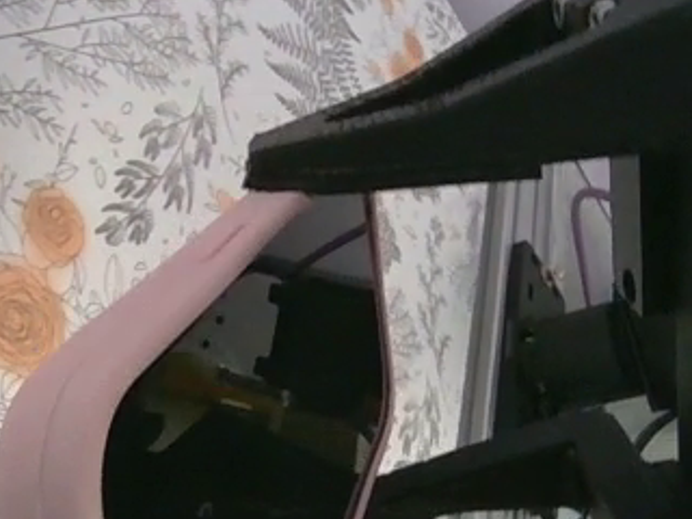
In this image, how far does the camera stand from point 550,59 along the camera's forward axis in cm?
14.5

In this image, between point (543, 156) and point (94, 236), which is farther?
point (94, 236)

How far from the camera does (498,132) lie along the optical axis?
0.15m

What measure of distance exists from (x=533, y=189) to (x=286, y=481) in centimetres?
62.9

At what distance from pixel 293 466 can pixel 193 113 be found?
0.886 feet

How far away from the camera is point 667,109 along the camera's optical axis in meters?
0.14

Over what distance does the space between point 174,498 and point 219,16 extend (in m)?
0.36

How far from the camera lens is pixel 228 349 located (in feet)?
0.48

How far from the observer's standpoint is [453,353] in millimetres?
558

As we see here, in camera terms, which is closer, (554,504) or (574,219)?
(554,504)

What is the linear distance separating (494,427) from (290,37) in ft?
0.83

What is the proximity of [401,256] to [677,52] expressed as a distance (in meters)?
0.40

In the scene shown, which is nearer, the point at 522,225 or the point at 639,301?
the point at 639,301

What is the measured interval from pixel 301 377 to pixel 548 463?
0.08m

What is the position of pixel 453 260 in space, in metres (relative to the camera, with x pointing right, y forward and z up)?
(0.065, 0.600, -0.002)

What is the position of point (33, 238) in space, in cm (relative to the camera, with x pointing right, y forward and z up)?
(-10.5, 30.3, 0.7)

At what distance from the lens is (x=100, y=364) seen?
10.5 cm

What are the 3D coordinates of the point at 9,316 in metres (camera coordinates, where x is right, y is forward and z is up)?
(-0.106, 0.285, -0.018)

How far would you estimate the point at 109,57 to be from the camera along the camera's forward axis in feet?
1.21

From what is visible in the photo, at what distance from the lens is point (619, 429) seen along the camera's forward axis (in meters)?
0.23

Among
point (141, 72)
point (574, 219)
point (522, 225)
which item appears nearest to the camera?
point (141, 72)

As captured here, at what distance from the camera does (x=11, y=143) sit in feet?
1.01

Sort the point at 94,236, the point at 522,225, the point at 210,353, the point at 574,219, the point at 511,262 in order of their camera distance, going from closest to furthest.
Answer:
1. the point at 210,353
2. the point at 94,236
3. the point at 511,262
4. the point at 522,225
5. the point at 574,219
